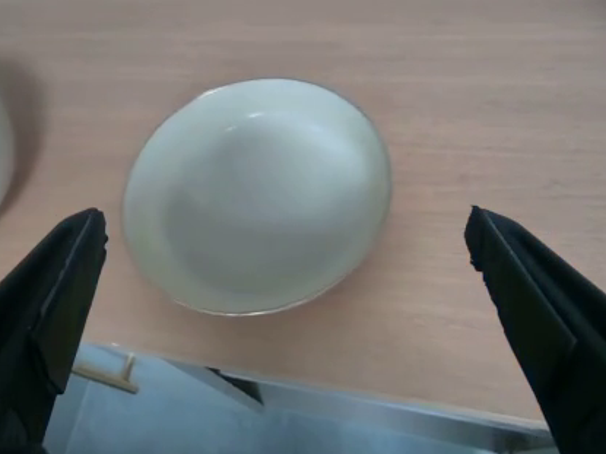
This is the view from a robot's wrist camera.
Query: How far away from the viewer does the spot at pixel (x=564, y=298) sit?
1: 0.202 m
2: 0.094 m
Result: 2
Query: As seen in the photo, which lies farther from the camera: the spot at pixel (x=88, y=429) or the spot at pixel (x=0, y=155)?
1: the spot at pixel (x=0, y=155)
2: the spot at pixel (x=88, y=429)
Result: 2
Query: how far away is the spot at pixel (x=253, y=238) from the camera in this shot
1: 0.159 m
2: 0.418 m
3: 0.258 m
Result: 3
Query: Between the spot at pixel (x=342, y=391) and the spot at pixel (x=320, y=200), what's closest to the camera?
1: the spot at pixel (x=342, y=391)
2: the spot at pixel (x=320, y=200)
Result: 1
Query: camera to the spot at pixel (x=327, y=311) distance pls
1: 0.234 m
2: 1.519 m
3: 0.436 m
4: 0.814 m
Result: 1
